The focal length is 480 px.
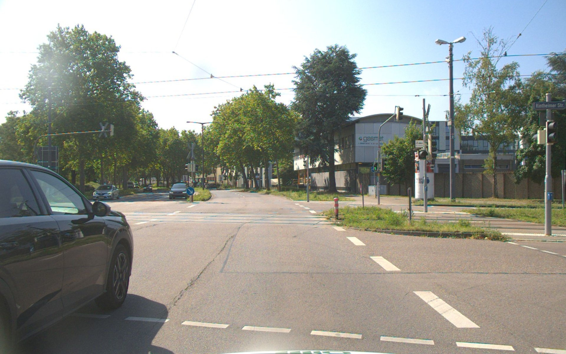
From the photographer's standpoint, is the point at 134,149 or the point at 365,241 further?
the point at 134,149

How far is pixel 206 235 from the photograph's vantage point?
42.6ft

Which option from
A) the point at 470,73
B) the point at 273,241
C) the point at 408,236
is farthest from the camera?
the point at 470,73

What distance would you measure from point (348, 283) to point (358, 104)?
171ft

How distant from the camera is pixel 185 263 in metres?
8.75

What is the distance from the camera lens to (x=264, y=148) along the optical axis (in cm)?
6899

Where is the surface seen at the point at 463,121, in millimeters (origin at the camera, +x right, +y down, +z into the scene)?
(14677, -4186, 39718)

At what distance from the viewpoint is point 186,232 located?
13.8 meters

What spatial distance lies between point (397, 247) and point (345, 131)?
178 ft

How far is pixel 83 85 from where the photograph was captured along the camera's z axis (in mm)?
51822

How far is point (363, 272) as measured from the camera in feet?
26.4

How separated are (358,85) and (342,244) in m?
49.7

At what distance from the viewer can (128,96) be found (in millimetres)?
55876

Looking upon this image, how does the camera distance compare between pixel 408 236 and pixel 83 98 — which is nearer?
pixel 408 236

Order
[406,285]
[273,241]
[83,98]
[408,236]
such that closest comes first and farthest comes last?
[406,285] → [273,241] → [408,236] → [83,98]

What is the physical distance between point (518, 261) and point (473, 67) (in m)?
34.9

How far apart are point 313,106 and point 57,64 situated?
3008 centimetres

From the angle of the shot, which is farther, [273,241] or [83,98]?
[83,98]

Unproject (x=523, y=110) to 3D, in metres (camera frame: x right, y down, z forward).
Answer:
(19.21, -4.90, 38.71)

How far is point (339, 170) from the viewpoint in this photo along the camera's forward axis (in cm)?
6871

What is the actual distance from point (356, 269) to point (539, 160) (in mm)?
31967

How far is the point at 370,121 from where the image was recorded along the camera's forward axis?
198ft

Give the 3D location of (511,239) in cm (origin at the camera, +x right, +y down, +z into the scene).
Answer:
(567, 157, 1207)
